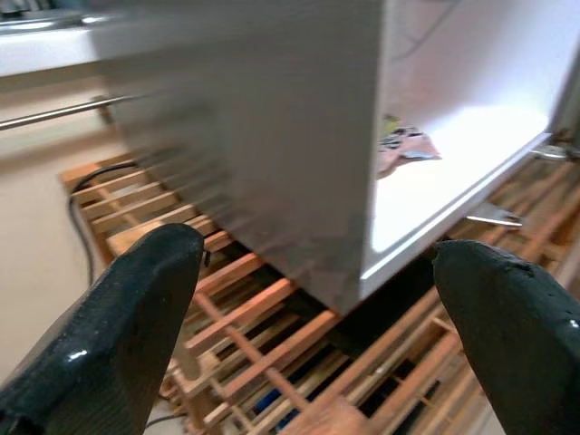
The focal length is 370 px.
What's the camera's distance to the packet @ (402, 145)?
roughly 37.6 cm

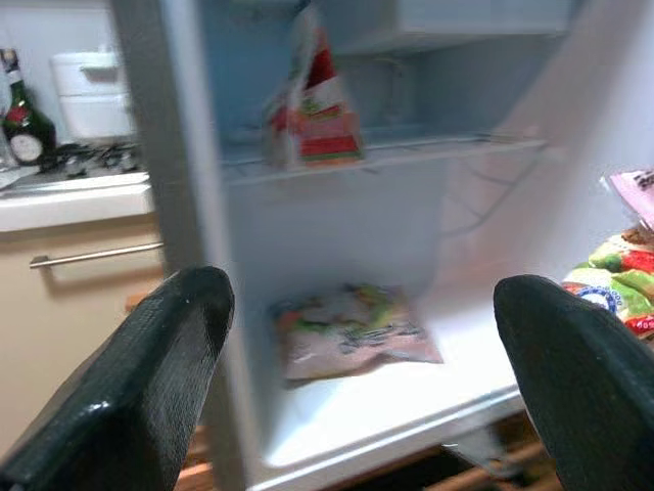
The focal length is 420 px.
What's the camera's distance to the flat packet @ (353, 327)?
roughly 41.3 cm

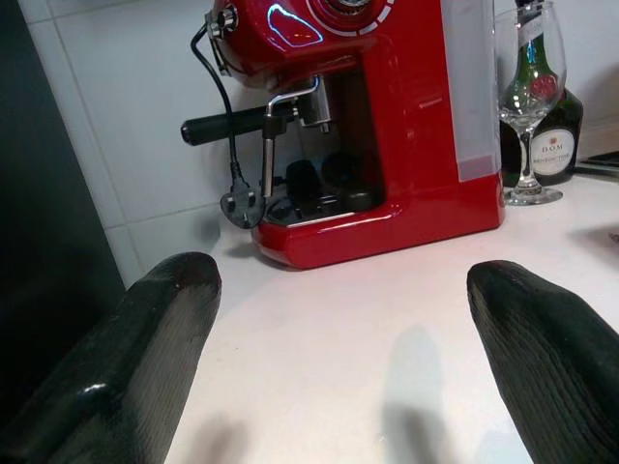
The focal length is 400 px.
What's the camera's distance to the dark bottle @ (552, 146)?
roughly 45.9 cm

